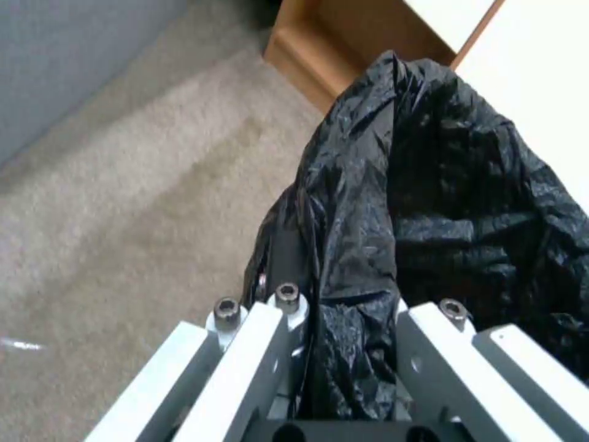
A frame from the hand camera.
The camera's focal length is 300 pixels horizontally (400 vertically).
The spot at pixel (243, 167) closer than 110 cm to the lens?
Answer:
Yes
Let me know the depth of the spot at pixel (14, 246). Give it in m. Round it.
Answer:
About 0.33 m
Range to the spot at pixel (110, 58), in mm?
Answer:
About 461 mm
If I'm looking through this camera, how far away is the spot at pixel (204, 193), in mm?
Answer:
About 487 mm
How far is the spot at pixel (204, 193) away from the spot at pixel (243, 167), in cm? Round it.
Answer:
About 10 cm
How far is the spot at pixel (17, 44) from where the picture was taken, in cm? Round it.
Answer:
About 29 cm
